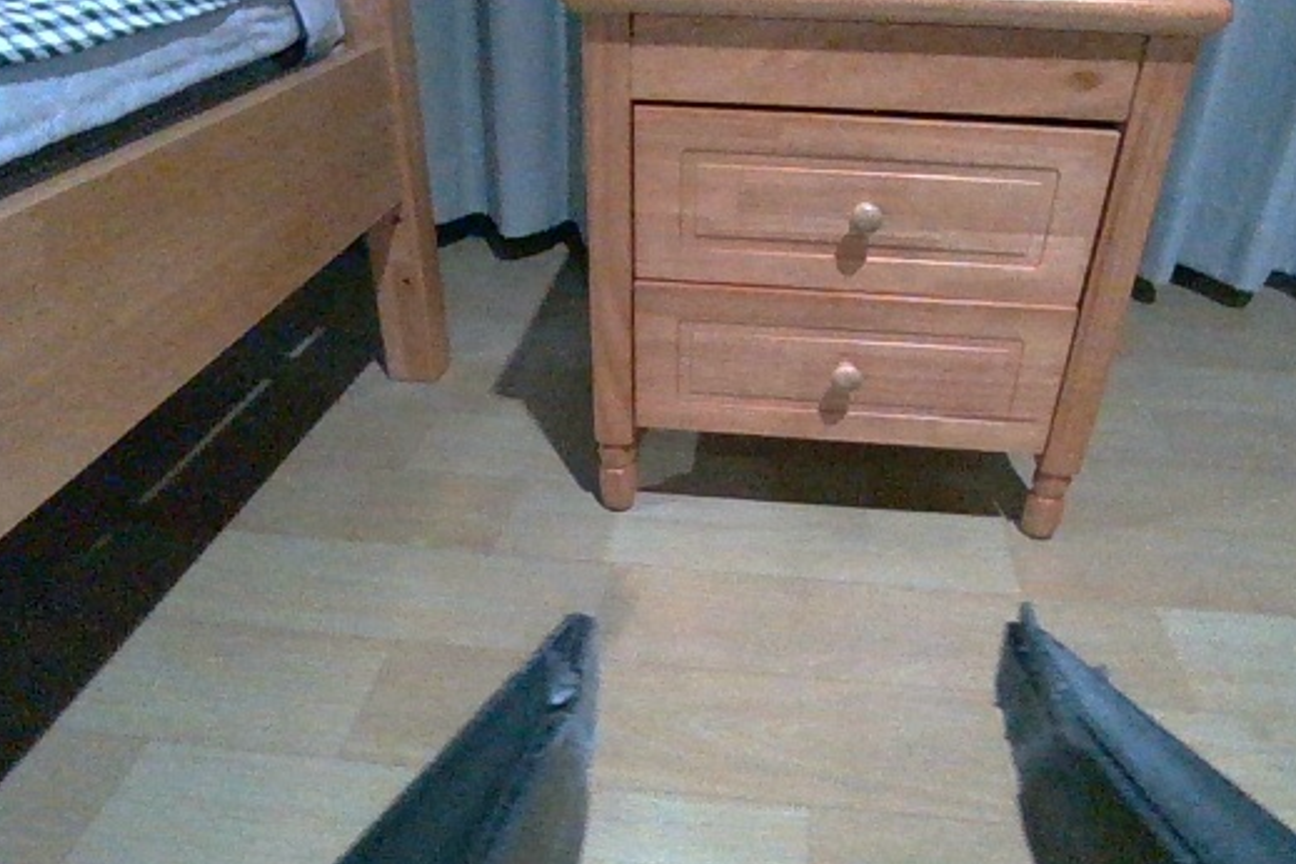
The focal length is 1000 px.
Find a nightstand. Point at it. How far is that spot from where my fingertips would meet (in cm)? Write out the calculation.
Where the fingertips would meet: at (790, 656), depth ≈ 10.2 cm
Nightstand: at (872, 171), depth ≈ 77.9 cm
Forward = object depth − fingertip depth = 77.9 − 10.2 = 67.7 cm
Right of the fingertips ≈ 12.4 cm
Down from the fingertips ≈ -23.7 cm
Distance = √(forward² + right² + down²) = √(67.7² + 12.4² + (-23.7)²) = 72.8 cm
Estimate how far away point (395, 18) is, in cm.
95.0
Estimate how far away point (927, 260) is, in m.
0.810
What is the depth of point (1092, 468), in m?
1.059
